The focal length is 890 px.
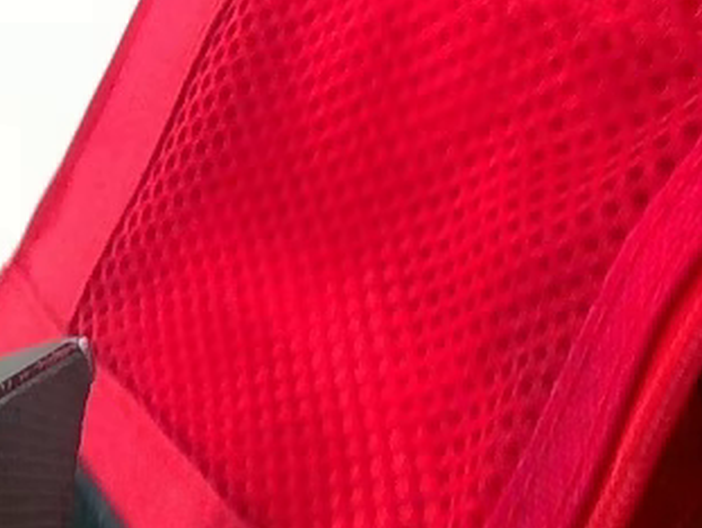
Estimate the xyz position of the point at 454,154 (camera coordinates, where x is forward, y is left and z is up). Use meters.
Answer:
(0.120, -0.014, 0.015)

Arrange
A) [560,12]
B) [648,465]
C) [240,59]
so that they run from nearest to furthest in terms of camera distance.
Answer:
[648,465], [560,12], [240,59]

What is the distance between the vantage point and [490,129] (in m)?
0.116

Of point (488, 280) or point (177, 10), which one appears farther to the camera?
point (177, 10)

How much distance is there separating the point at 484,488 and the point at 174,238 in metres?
0.071

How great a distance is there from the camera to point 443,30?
0.410ft

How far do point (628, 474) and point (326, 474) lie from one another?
0.042 m

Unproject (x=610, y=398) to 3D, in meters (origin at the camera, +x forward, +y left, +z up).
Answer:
(0.090, -0.026, -0.013)

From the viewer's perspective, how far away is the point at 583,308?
0.098 m

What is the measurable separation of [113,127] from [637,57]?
0.345ft

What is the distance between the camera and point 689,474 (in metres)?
0.090

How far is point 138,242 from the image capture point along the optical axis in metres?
0.151

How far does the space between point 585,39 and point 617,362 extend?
42mm

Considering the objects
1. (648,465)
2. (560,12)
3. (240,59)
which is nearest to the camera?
(648,465)

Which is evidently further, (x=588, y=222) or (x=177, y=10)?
(x=177, y=10)

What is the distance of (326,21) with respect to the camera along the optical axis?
0.459ft

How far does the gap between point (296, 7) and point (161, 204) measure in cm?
4.0

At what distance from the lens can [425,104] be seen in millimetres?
125

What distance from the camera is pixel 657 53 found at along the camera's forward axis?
10.4cm

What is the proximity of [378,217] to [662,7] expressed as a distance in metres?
0.047

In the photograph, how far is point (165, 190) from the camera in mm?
150

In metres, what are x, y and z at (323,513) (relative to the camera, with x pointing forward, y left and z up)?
(0.111, 0.003, -0.031)

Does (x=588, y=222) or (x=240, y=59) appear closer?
(x=588, y=222)
